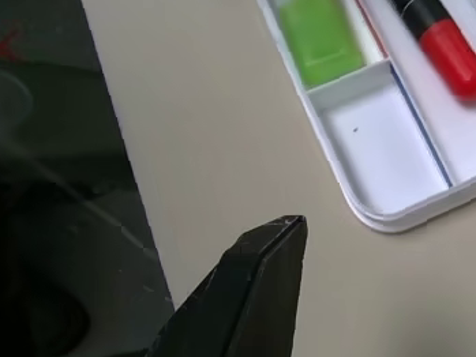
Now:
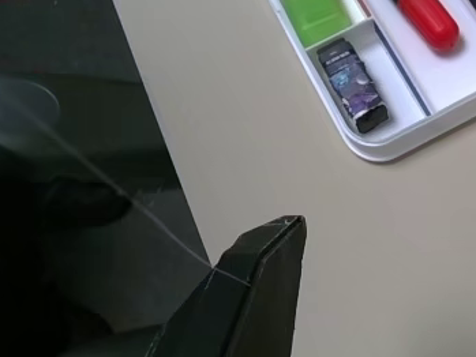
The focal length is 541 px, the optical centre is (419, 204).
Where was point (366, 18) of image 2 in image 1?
[381, 59]
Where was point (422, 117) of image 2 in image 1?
[442, 188]
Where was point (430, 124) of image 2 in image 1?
[451, 196]
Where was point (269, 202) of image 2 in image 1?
hidden
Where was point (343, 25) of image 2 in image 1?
[354, 65]
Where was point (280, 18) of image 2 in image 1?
[280, 49]
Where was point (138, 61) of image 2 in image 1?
[112, 89]
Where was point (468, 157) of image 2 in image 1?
out of view
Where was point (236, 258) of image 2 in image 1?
on the gripper
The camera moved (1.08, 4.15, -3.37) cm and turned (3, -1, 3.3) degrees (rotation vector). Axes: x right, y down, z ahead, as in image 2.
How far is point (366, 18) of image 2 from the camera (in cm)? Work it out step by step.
Same point in image 1: (381, 59)
Lens distortion: small
Corrected for the turn = (381, 59) rotated by (-3, 1, -3.3) degrees = (384, 91)
Shift in y = 91 - 18 = 73 px
Pixels from centre = 91 - 204 = -113 px
Depth = (focal length * move down - pixels from centre * move ahead) / shift = (541 * 4.15 - (-113) * (-3.37)) / 73 = (2245.15 - 380.81) / 73 = 1864.34 / 73 = 25.5 cm
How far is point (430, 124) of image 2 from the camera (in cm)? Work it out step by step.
Same point in image 1: (451, 196)
Lens distortion: small
Corrected for the turn = (451, 196) rotated by (-3, 1, -3.3) degrees = (461, 222)
Shift in y = 222 - 124 = 98 px
Pixels from centre = 222 - 204 = 18 px
Depth = (focal length * move down - pixels from centre * move ahead) / shift = (541 * 4.15 - 18 * (-3.37)) / 98 = (2245.15 - (-60.66)) / 98 = 2305.81 / 98 = 23.5 cm
